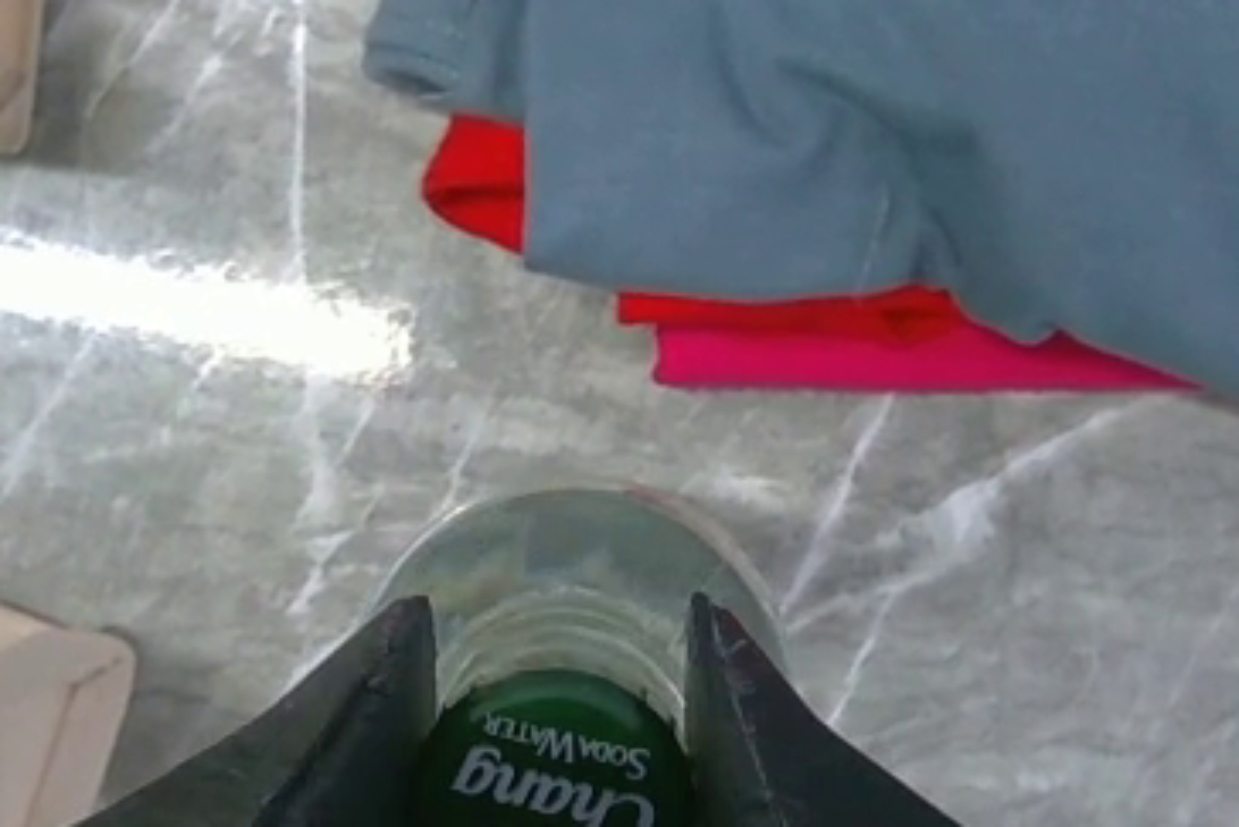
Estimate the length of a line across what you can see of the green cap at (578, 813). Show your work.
True size ≈ 1.8 cm
Endpoints: (413, 813), (692, 813)
Apparent size = 692 - 413 = 279 px
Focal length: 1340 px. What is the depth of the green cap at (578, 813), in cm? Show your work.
Depth = focal length * true size / apparent size = 1340 * 1.8 / 279 = 8.6 cm
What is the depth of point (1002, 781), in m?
0.295
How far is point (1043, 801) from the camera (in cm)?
29.5
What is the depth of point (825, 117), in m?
0.238
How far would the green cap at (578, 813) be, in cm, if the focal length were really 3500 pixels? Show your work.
Depth = focal length * true size / apparent size = 3500 * 1.8 / 279 = 22.6 cm
